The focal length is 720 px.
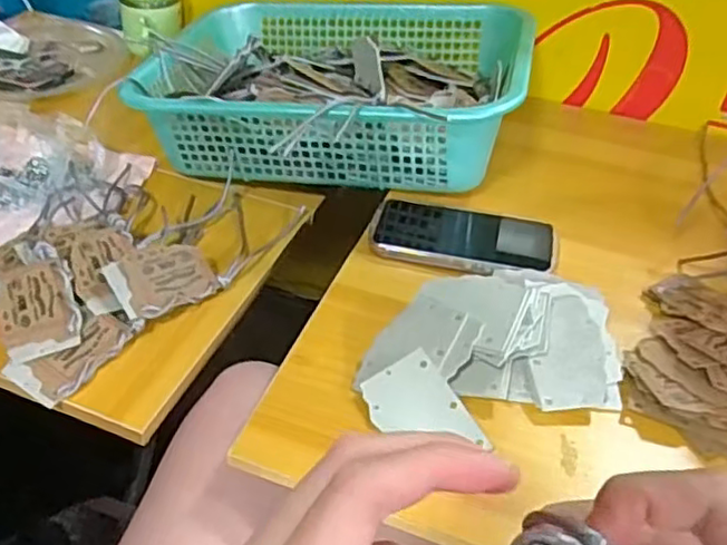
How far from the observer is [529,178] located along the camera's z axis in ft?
2.396

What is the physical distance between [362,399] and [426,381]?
0.148ft

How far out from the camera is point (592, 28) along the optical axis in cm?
82.8

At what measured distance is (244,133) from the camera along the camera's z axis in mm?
682

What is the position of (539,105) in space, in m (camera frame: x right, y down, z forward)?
(0.213, -0.204, 0.882)

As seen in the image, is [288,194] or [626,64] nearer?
[288,194]

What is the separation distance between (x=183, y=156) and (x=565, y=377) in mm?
435

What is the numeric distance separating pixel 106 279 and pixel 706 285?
49.4cm

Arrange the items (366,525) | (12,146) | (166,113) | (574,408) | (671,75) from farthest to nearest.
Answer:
(671,75) → (12,146) → (166,113) → (574,408) → (366,525)

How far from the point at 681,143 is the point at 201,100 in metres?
0.535

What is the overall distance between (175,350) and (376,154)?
0.838 feet

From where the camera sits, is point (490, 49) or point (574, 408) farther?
point (490, 49)

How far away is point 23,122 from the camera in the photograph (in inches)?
29.83

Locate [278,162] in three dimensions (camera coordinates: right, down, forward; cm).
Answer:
(-8.4, -10.9, 70.2)

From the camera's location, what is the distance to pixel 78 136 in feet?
2.340

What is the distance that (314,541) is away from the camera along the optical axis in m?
0.172

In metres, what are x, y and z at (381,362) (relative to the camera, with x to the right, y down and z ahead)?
(0.013, 0.064, 0.511)

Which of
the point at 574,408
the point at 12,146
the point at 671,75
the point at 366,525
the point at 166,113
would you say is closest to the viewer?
the point at 366,525

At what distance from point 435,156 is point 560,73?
31.3 cm

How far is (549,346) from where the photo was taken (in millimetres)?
514

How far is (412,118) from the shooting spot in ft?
2.019

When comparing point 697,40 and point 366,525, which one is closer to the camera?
point 366,525

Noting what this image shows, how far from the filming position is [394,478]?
0.594ft
